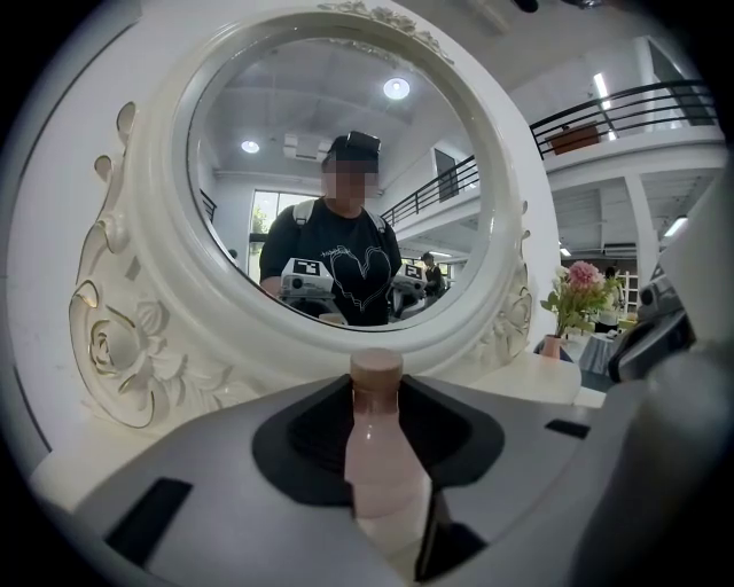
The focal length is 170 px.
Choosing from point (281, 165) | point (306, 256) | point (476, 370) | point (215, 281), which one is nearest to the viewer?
point (215, 281)

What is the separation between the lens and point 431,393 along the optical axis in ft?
0.237

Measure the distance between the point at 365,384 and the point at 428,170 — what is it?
5.797 meters

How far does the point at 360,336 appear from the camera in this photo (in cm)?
14.6

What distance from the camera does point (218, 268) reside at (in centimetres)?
9.6

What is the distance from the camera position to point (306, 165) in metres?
4.788

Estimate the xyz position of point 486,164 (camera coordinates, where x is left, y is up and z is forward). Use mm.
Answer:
(-235, 257, 258)

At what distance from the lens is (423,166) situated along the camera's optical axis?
432.1cm

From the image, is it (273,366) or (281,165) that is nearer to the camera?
(273,366)

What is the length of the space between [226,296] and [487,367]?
0.345 meters

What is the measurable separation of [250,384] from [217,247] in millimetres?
108

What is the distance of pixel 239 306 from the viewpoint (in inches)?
3.77

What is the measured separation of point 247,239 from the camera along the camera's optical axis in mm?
4916

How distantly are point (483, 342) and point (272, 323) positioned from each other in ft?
0.875

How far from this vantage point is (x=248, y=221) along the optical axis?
481.9 cm

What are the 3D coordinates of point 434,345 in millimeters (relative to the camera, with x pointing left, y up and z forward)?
(-66, -53, 165)
